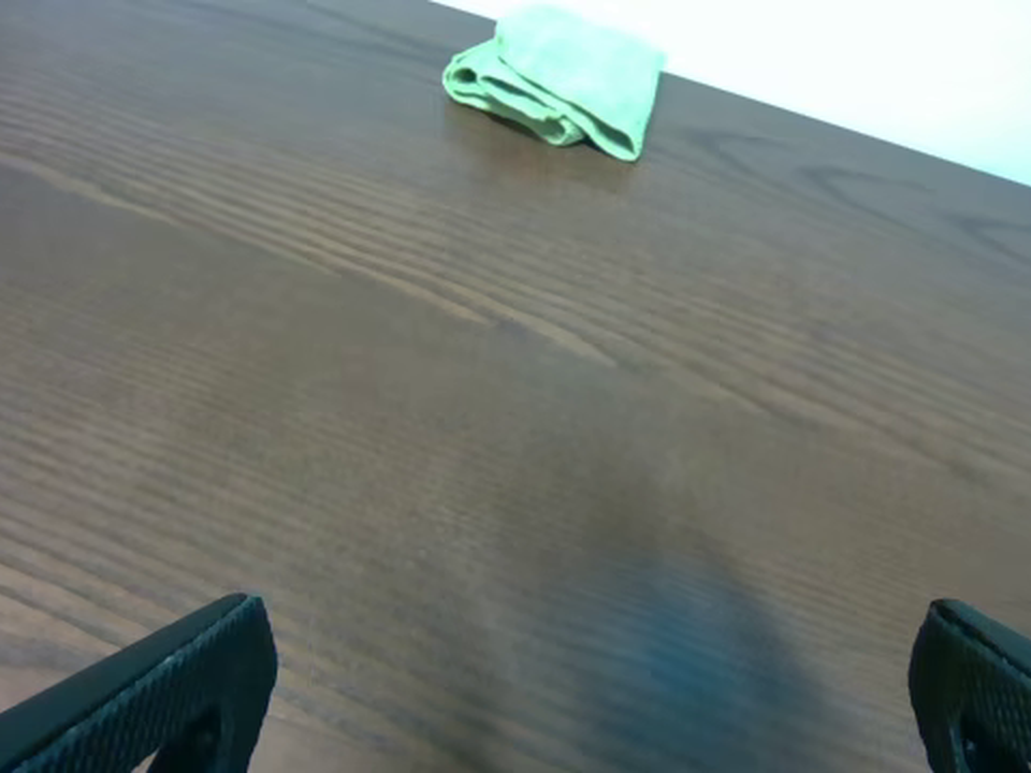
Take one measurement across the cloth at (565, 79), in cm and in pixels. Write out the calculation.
Actual size ≈ 11.8 cm
Edge pixels: (477, 46), (650, 112)
Apparent size = √((650 - 477)² + (112 - 46)²) = 185 px
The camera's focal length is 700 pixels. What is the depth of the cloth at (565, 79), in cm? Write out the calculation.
Distance from the camera = focal length × actual size / apparent size = 700 × 11.8 / 185 = 44.6 cm
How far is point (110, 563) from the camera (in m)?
0.217
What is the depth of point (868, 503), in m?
0.295
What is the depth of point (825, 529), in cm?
28.2
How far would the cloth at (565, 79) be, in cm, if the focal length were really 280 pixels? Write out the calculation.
Distance from the camera = focal length × actual size / apparent size = 280 × 11.8 / 185 = 17.9 cm
